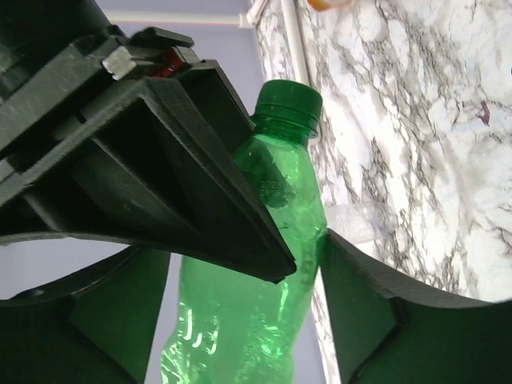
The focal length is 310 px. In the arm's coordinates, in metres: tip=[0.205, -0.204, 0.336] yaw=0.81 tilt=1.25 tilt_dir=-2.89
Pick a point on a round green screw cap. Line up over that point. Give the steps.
Round green screw cap: pixel (290, 102)
Where the gripper would land: right of the image
Error right in the image: about 0.003 m
Error up in the image: about 0.061 m
Image right, in the arm's axes = (cos(yaw), sin(yaw)) = (cos(0.81), sin(0.81)) = (0.689, 0.724)
Image up, in the arm's axes = (-sin(yaw), cos(yaw)) = (-0.724, 0.689)
Move = error right * image right + error up * image up = 0.003 * (0.689, 0.724) + 0.061 * (-0.724, 0.689) = (-0.042, 0.044) m
New position = tip + move = (0.205, -0.204) + (-0.042, 0.044) = (0.163, -0.160) m
Length of the move = sqrt((-0.042)^2 + 0.044^2) = 0.061 m
Lined up already (within 0.02 m)? 0.061 >= 0.02, so no
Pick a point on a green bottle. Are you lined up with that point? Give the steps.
Green bottle: pixel (238, 326)
Where the gripper would land: right of the image
Error right in the image: about 0.025 m (measured in the arm's xy plane; from this camera angle, the point appears left of the landing spot)
Error up in the image: about -0.029 m
Image right, in the arm's axes = (cos(yaw), sin(yaw)) = (cos(0.81), sin(0.81)) = (0.689, 0.724)
Image up, in the arm's axes = (-sin(yaw), cos(yaw)) = (-0.724, 0.689)
Move = error right * image right + error up * image up = 0.025 * (0.689, 0.724) + (-0.029) * (-0.724, 0.689) = (0.038, -0.002) m
New position = tip + move = (0.205, -0.204) + (0.038, -0.002) = (0.243, -0.206) m
Length of the move = sqrt(0.038^2 + (-0.002)^2) = 0.038 m
Lined up (within 0.02 m)? 0.038 >= 0.02, so no
